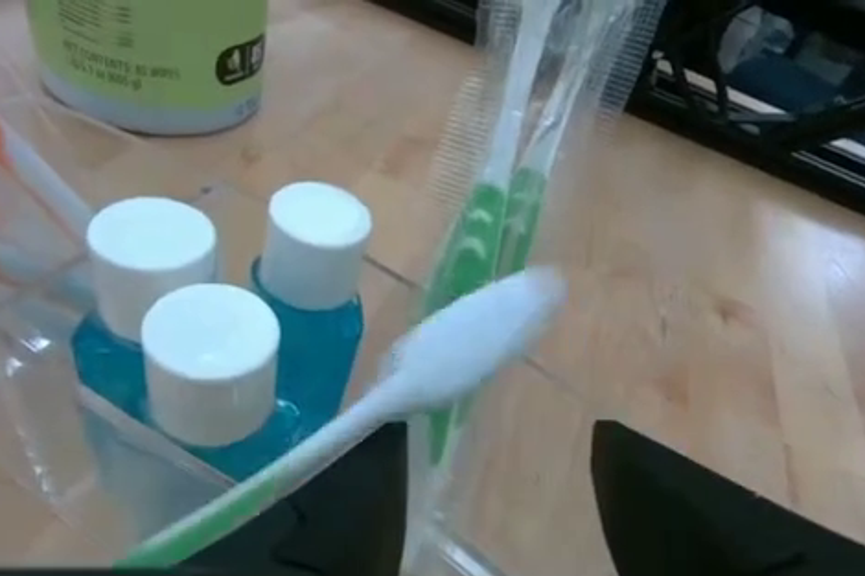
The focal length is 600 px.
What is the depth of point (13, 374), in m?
0.186
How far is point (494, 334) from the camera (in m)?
0.117
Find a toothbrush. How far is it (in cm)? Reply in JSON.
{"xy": [483, 330], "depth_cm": 11.7}
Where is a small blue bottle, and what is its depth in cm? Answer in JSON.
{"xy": [308, 267], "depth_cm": 12.6}
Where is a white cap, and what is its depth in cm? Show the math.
Position in the image: (319, 219)
Opposite edges: (305, 307), (325, 185)
Apparent size = sqrt((325 - 305)**2 + (307 - 185)**2) = 124 px
Real size ~ 2.8 cm
Depth = focal length * real size / apparent size = 600 * 2.8 / 124 = 13.5 cm
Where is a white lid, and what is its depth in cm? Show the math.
Position in the image: (208, 324)
Opposite edges: (210, 284), (210, 444)
Apparent size = 444 - 284 = 160 px
Real size ~ 2.8 cm
Depth = focal length * real size / apparent size = 600 * 2.8 / 160 = 10.5 cm
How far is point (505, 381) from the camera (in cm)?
24.2
